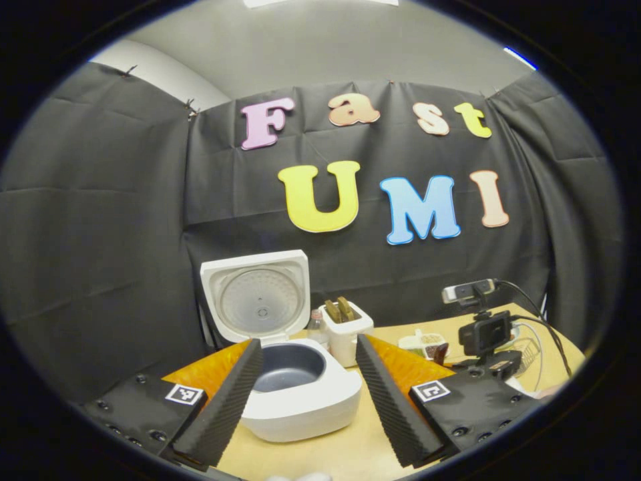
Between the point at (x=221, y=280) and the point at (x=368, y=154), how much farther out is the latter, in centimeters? 45.1
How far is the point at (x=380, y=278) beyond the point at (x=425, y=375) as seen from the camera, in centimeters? 77.5
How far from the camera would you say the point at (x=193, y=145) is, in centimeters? 90.0
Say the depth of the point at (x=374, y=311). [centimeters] 85.9
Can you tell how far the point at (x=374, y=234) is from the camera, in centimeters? 85.8
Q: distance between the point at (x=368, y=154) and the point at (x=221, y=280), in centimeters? 81.8
